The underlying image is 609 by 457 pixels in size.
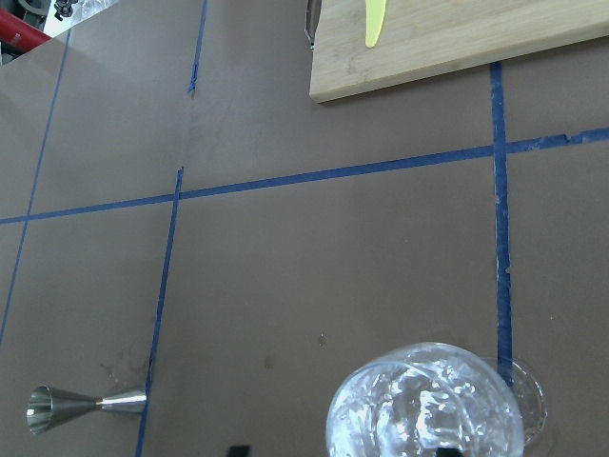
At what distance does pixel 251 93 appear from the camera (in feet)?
1.824

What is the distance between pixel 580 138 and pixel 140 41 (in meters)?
0.672

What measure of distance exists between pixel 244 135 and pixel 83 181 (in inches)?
13.61

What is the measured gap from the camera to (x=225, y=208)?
0.533 m

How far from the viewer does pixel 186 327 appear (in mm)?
523

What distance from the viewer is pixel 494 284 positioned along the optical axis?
13.81 inches

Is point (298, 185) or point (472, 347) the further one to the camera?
point (298, 185)

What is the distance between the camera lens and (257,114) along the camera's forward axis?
0.542 metres

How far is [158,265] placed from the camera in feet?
1.891

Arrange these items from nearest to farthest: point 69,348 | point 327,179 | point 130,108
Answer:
point 327,179 < point 69,348 < point 130,108

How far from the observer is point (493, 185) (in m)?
0.369

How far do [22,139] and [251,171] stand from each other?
0.646 meters

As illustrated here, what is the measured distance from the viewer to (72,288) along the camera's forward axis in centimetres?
67.2

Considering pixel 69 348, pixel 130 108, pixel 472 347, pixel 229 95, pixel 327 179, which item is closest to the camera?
pixel 472 347

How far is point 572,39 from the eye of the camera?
0.354 m

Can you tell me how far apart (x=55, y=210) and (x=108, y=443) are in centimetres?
40.5

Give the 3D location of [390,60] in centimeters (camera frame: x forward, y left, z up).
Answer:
(43.4, -8.4, 16.4)

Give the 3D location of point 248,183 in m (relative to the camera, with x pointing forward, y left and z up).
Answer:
(0.522, 0.067, 0.052)

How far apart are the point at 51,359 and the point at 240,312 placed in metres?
0.370

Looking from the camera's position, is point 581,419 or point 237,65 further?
point 237,65

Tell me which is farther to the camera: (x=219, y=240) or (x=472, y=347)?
(x=219, y=240)

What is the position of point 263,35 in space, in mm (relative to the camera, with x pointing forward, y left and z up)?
(570, 55, 248)

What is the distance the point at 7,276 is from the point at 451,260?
31.10 inches
